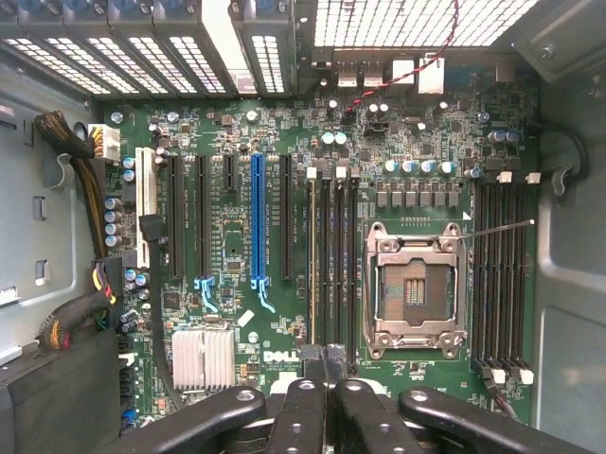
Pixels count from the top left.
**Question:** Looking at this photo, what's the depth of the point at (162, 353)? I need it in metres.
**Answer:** 0.279 m.

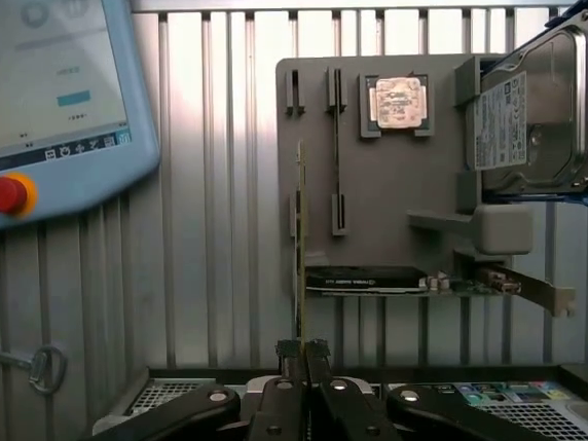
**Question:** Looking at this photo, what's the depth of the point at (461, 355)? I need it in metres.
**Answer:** 0.386 m.

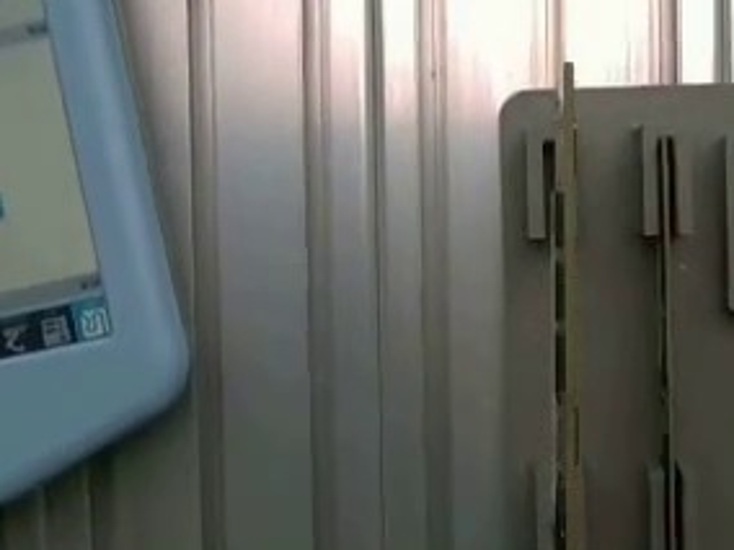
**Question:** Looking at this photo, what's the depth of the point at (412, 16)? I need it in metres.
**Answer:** 0.350 m.

